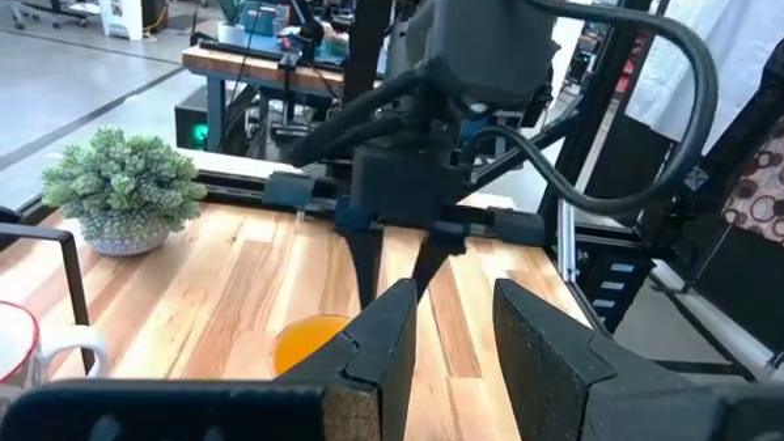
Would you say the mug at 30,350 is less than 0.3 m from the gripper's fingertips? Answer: Yes
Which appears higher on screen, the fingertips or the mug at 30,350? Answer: The fingertips
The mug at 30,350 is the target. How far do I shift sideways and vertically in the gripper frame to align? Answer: Left 0.211 m, down 0.078 m
